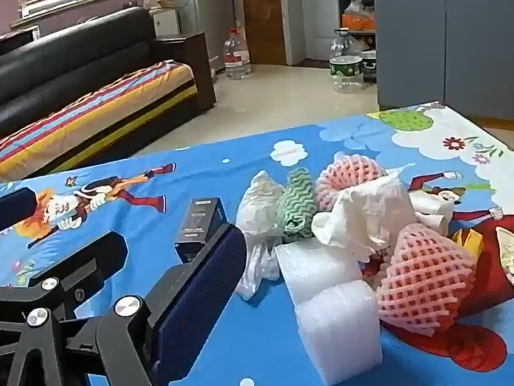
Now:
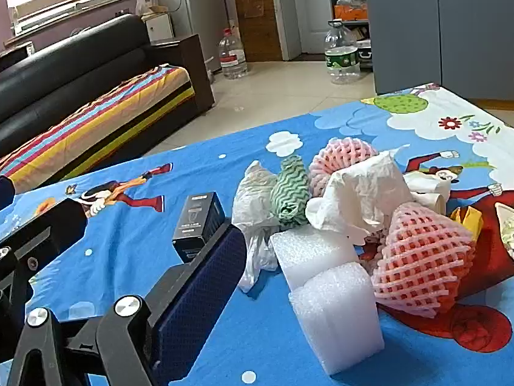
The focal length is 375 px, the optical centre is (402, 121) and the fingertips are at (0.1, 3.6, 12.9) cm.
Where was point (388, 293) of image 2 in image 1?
[389, 311]
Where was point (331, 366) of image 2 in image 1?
[329, 378]
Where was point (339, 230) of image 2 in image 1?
[345, 247]
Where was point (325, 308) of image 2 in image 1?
[330, 323]
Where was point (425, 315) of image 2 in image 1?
[423, 333]
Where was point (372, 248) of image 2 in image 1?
[375, 264]
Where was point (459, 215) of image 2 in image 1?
[461, 237]
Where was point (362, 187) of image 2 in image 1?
[370, 206]
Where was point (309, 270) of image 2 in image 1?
[314, 284]
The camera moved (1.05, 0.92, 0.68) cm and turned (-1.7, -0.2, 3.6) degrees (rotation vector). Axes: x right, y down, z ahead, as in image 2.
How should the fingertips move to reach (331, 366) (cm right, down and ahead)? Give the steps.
In image 1: (329, 378)
Lens distortion: too large to triangulate
Depth by eye ≈ 22.5 cm
Right of the camera ≈ -5.2 cm
Down from the camera ≈ 17.7 cm
Offset = (right, down, depth) − fingertips = (-5.2, 17.7, 22.5) − (0.1, 3.6, 12.9) = (-5.3, 14.1, 9.6) cm
Between the fingers? no
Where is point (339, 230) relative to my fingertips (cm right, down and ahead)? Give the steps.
In image 1: (345, 247)
Lens distortion: small
Without the rotation = (345, 247) rotated by (1.7, 0.2, -3.6) degrees = (354, 238)
Shift in x = 354 − 339 = 15 px
Pixels from centre = 354 − 402 = -48 px
Depth = (focal length × move right − pixels from centre × move ahead) ÷ shift = (375 × 1.05 − (-48) × 0.68) ÷ 15 = (393.75 − (-32.64)) ÷ 15 = 426.39 ÷ 15 = 28.4 cm
Right of the camera ≈ -5.0 cm
Down from the camera ≈ 8.6 cm
Offset = (right, down, depth) − fingertips = (-5.0, 8.6, 28.4) − (0.1, 3.6, 12.9) = (-5.1, 5.0, 15.5) cm
Between the fingers? no
